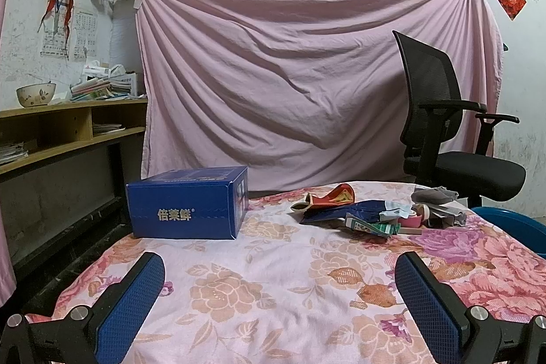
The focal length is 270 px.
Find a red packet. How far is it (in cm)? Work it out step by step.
Position in the image: (331, 197)
Endpoints: (294, 203), (354, 192)
Span in pixels = √((354 - 294)² + (203 - 192)²) = 61 px
Physical span ≈ 9.4 cm
Depth = focal length × physical span / span in pixels = 270 × 9.4 / 61 = 41.6 cm
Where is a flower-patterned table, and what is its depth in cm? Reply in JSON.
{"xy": [276, 303], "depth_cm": 21.9}
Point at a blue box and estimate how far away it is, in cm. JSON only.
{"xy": [188, 208], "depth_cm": 32.1}
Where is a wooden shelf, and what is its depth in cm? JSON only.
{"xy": [56, 131], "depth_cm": 74.1}
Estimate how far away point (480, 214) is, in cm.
52.9
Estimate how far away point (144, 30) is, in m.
1.089
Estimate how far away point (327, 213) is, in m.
0.377
